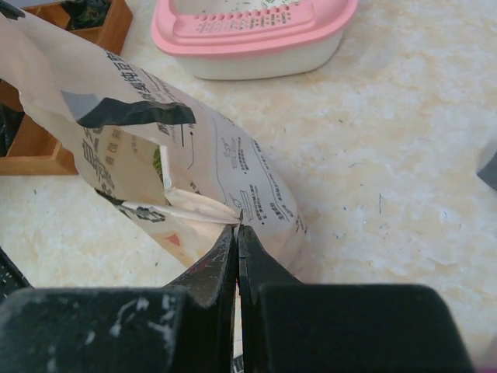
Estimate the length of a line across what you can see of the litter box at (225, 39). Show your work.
Actual size ≈ 24.8 cm
Endpoints: (154, 39), (340, 39)
Apparent size = 340 − 154 = 186 px
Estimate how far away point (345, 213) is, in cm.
34.6
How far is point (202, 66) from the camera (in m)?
0.429
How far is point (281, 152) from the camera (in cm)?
39.5
